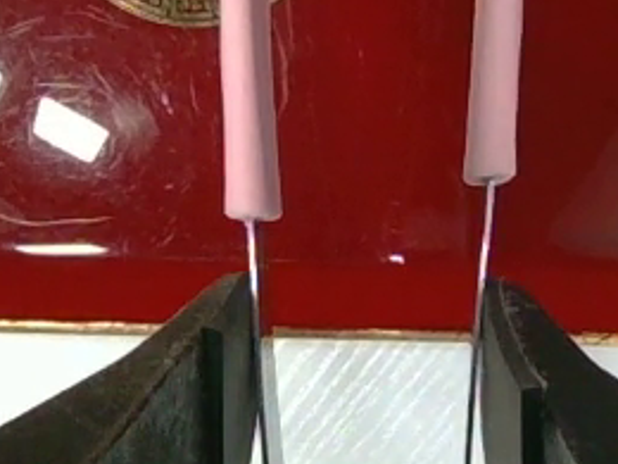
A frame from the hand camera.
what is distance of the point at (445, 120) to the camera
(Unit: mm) 208
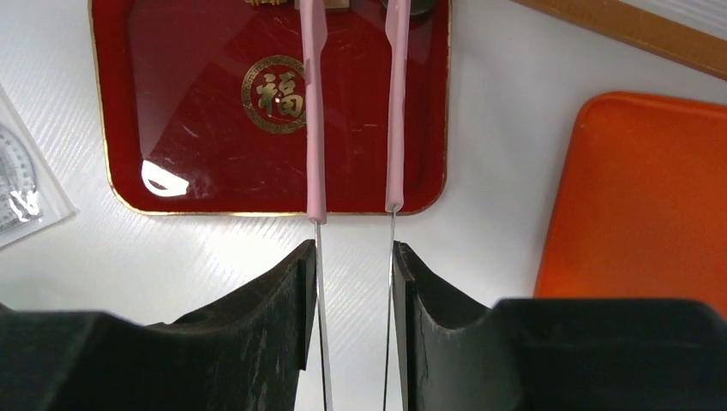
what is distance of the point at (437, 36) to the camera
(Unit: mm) 257
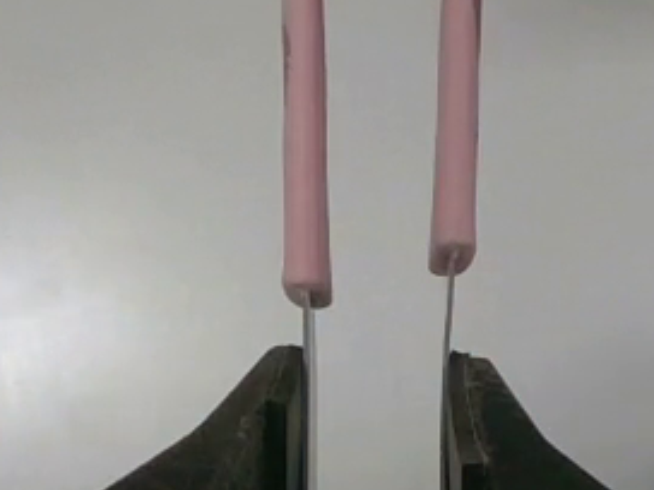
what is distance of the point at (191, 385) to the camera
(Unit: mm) 366
